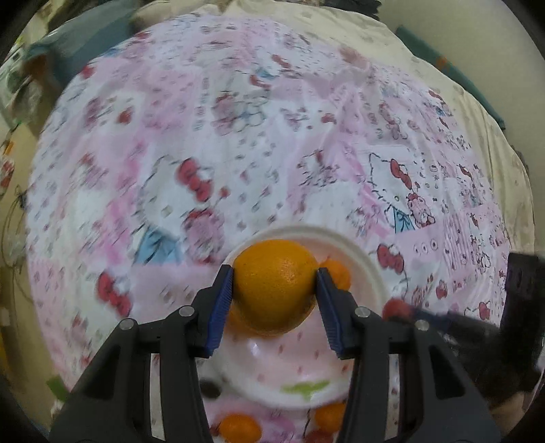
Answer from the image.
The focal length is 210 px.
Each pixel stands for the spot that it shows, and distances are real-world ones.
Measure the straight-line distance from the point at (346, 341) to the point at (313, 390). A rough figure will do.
It comes to 162 mm.
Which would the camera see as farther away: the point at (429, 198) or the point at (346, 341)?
I think the point at (429, 198).
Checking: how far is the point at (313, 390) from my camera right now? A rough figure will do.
Depth: 158 mm.
